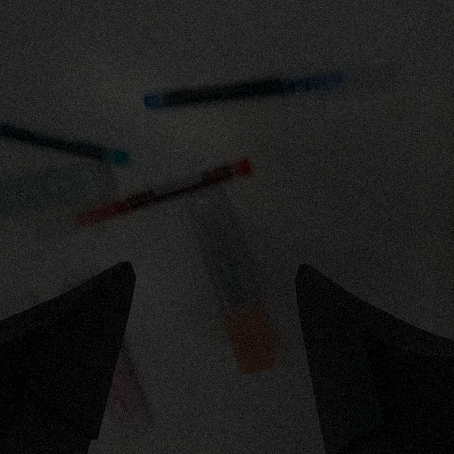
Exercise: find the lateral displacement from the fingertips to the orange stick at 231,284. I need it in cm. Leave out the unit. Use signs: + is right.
+0.8

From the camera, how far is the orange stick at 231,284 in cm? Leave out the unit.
23.6

